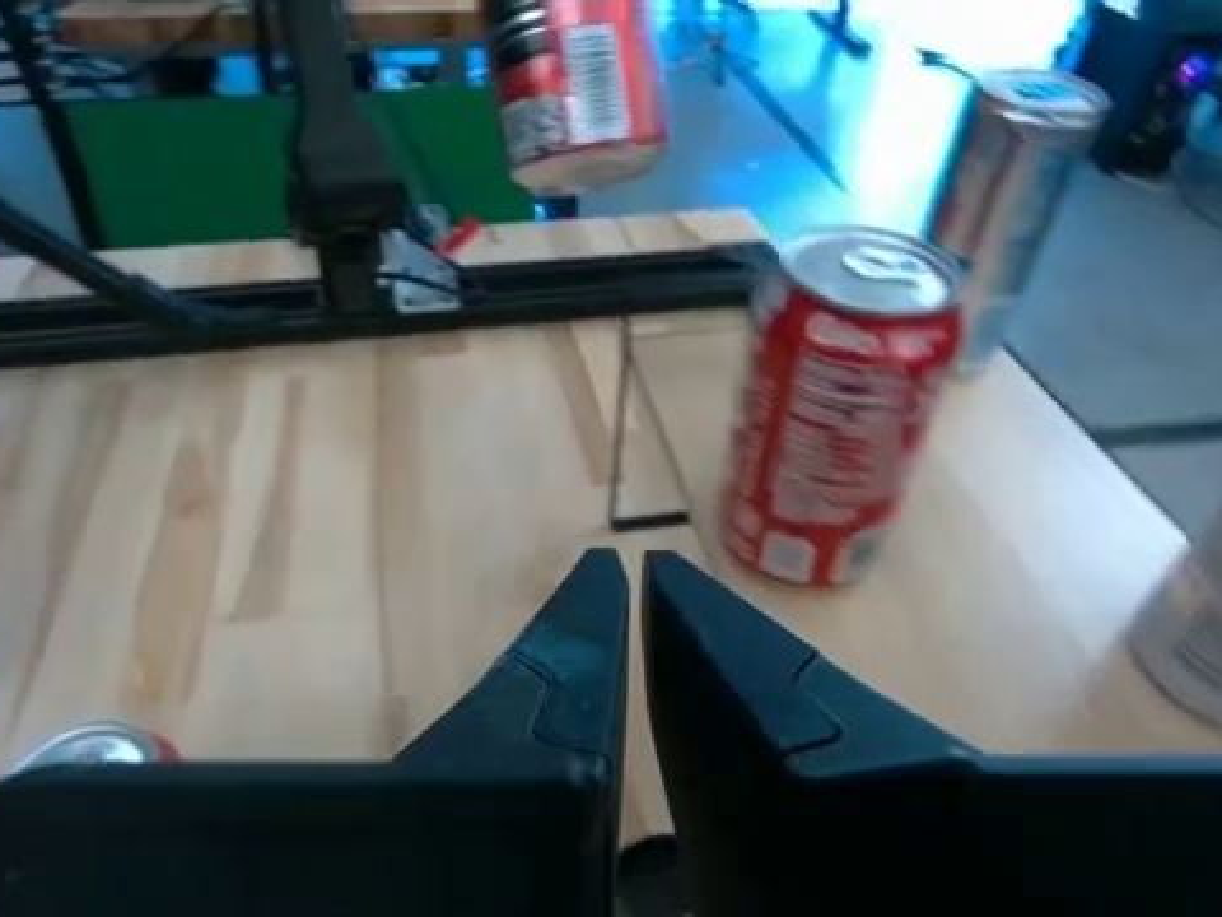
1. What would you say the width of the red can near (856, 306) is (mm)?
Roughly 57 millimetres.
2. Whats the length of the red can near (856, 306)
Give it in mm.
Estimated 125 millimetres.
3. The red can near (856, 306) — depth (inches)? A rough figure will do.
Looks like 9 inches.
